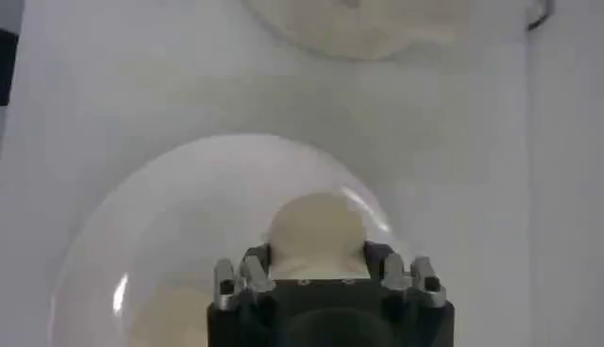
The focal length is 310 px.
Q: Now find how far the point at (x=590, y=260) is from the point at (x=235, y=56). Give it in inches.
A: It comes to 17.8in.
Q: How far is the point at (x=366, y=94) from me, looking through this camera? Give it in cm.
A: Looks like 35.0cm.
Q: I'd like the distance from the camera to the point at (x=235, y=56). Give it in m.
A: Looks like 0.312m.
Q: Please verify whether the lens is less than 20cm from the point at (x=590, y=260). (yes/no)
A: no
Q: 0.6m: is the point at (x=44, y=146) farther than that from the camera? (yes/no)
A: no
